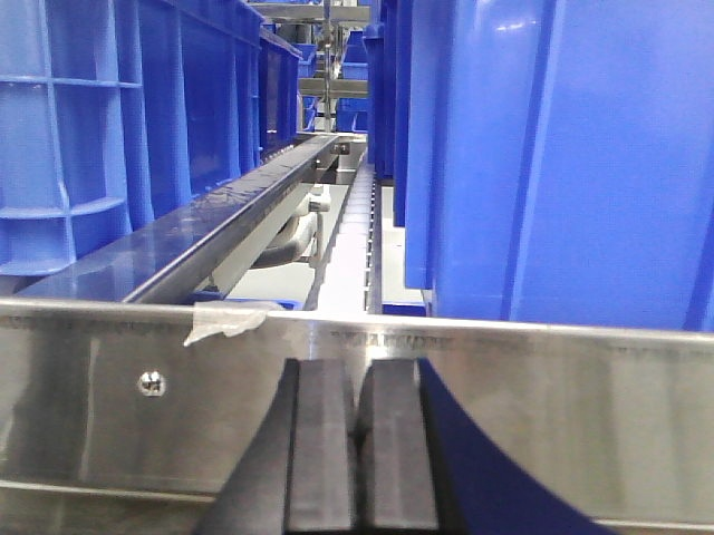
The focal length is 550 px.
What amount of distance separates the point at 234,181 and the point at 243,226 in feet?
0.381

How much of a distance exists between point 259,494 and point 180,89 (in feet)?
1.065

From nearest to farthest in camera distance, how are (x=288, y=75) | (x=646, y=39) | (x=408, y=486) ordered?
(x=408, y=486), (x=646, y=39), (x=288, y=75)

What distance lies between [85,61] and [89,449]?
16.3cm

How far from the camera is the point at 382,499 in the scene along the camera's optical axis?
0.249ft

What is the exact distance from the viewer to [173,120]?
1.133ft

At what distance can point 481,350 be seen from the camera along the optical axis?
0.192m

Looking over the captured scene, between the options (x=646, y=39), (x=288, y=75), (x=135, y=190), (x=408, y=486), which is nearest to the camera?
(x=408, y=486)

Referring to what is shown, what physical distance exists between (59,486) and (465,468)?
17.6cm

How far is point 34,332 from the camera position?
0.204 metres

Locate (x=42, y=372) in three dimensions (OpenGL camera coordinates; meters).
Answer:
(-0.108, -0.043, -0.193)

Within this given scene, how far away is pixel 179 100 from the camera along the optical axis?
35.2 centimetres

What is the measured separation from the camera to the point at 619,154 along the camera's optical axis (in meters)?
0.186

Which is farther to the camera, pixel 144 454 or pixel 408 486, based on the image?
pixel 144 454

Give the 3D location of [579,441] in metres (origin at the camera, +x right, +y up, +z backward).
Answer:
(0.075, -0.065, -0.187)

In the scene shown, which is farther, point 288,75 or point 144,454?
point 288,75

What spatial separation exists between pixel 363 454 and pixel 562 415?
125 mm

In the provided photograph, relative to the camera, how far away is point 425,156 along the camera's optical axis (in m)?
0.238

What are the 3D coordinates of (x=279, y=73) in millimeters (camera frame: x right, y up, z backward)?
(-117, 272, -852)

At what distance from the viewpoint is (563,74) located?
0.182 m

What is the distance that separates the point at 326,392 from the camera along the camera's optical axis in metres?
0.096

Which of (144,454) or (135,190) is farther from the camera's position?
(135,190)

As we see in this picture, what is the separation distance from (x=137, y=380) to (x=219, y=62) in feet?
1.077
